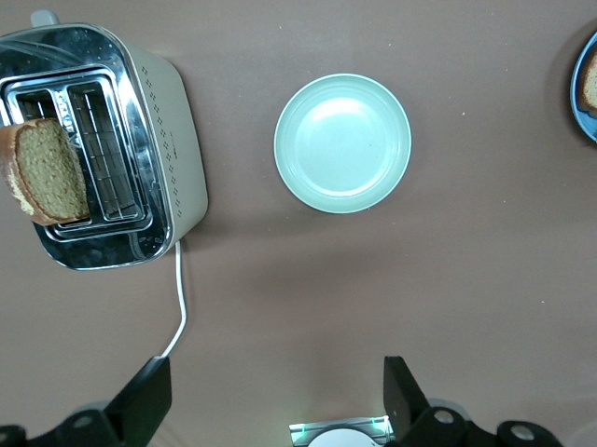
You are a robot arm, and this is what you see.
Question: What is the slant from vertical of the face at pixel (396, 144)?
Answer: about 68°

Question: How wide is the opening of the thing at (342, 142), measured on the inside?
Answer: about 0.187 meters

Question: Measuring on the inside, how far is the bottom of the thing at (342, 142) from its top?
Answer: about 0.017 meters

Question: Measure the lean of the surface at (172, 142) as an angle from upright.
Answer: about 1°

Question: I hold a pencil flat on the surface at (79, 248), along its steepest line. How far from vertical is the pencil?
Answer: about 85°

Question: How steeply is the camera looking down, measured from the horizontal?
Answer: about 76°

